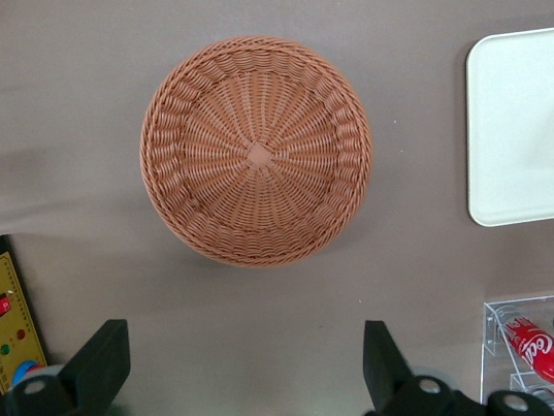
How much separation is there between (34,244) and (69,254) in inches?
2.04

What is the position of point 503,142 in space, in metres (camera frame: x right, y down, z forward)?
(0.323, -0.093, 0.562)

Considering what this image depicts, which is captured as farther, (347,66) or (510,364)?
(510,364)

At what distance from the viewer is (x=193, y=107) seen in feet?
1.74

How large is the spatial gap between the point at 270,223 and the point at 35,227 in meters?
0.34

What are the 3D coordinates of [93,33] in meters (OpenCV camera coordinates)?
(-0.240, -0.228, 0.516)

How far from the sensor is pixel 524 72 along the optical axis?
53.8 cm

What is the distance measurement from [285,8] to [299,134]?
0.16 metres

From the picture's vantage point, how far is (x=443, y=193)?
58.1 centimetres

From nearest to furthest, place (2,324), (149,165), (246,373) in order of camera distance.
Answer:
(149,165), (2,324), (246,373)

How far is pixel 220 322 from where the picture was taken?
2.059ft

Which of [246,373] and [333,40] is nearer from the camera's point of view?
[333,40]

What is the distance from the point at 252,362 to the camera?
0.65 metres

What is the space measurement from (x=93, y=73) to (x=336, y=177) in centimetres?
35.5

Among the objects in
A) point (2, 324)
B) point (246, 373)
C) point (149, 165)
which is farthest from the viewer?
point (246, 373)

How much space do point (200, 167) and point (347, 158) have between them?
200mm

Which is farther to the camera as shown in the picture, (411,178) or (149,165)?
(411,178)

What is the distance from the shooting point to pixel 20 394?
10.2cm

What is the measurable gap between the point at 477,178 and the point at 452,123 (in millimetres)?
89

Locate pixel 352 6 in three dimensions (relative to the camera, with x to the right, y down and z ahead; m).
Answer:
(0.098, -0.263, 0.514)

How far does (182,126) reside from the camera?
533mm

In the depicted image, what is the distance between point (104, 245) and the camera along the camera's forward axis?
59.1 cm

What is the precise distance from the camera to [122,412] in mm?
665
